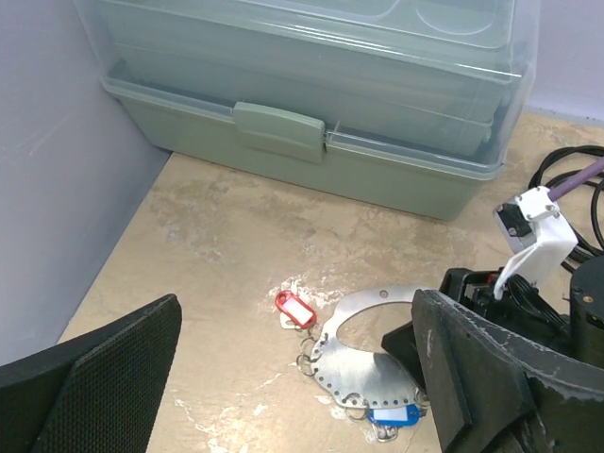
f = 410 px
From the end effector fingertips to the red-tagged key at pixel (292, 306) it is 282 mm.
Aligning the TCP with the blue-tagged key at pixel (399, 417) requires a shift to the right.
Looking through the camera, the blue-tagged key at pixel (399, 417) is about 370 mm away.
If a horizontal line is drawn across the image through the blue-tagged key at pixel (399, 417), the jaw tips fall above it.
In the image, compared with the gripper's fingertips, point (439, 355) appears lower.
